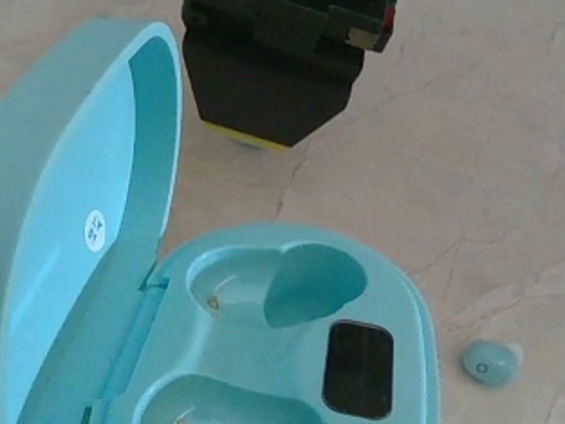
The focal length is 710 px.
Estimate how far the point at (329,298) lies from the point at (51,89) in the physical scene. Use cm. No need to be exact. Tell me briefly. A string stretched from the point at (51,89) to the point at (329,298) would measure 6 cm.
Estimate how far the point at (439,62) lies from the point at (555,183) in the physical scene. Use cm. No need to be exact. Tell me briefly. A string stretched from the point at (555,183) to the point at (439,62) would measure 9 cm.
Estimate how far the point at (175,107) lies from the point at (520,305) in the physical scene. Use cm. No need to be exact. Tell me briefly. A string stretched from the point at (520,305) to the point at (175,107) would measure 26 cm.
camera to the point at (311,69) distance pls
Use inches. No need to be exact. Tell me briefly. The distance from the camera to the point at (311,69) is 10 in.
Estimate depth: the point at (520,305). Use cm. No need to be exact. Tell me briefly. Relative to the camera, the point at (520,305) sits at a depth of 32 cm.
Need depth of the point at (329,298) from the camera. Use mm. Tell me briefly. The distance between the lens and the point at (329,298) is 108 mm.
